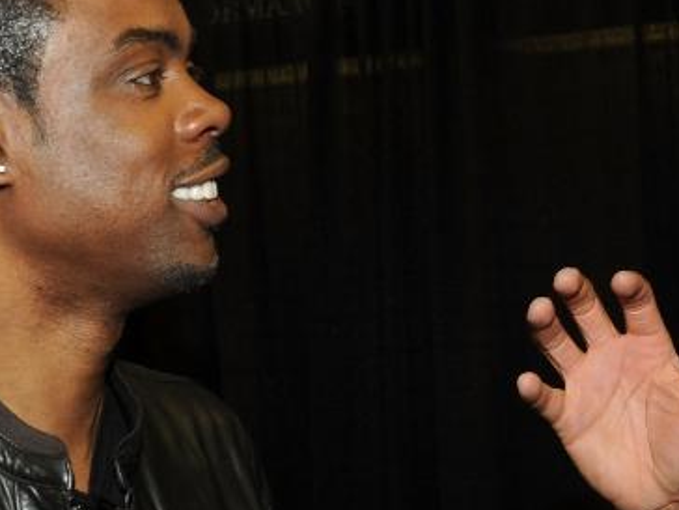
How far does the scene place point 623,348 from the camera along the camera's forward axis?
4.99ft

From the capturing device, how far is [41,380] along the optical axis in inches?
63.2

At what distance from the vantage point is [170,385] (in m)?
1.85

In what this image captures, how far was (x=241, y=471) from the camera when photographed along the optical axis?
5.97 feet

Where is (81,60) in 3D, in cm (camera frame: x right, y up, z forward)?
(-23, 18, 161)

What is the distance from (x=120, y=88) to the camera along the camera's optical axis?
1.63 meters

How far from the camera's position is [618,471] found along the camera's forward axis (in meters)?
1.50

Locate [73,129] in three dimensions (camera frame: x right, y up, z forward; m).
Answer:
(-0.24, 0.11, 1.60)

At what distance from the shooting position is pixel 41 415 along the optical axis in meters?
1.60

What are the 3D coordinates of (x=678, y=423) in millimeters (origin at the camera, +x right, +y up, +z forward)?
(293, -146, 1452)

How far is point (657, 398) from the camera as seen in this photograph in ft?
4.86

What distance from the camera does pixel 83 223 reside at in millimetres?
1595
